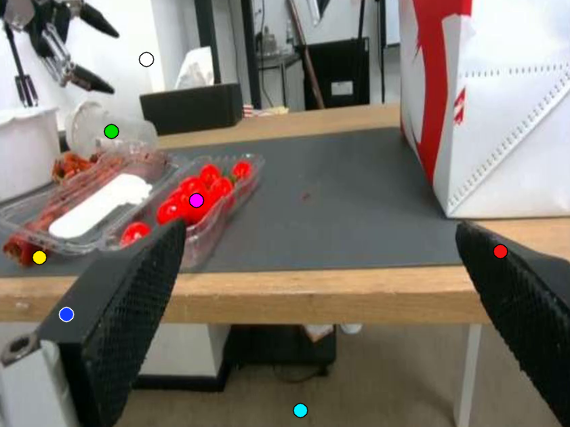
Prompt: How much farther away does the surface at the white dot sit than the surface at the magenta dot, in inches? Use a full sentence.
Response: The surface at the white dot sits deeper in the scene than the surface at the magenta dot, by 20.4 inches.

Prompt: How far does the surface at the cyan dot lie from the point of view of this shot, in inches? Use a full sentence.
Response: From the lens, the surface at the cyan dot is about 43.8 inches away.

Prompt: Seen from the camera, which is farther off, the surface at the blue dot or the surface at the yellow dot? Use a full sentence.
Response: Of the pair the surface at the blue dot and the surface at the yellow dot, the one farther out is the surface at the yellow dot.

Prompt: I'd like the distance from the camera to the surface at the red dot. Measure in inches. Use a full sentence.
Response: Along the camera's viewing axis, the surface at the red dot is 3.8 inches out.

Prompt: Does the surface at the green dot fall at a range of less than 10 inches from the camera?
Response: no

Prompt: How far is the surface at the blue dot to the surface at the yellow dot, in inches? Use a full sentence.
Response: Measured in 3D, the distance from the surface at the blue dot to the surface at the yellow dot is 13.4 inches.

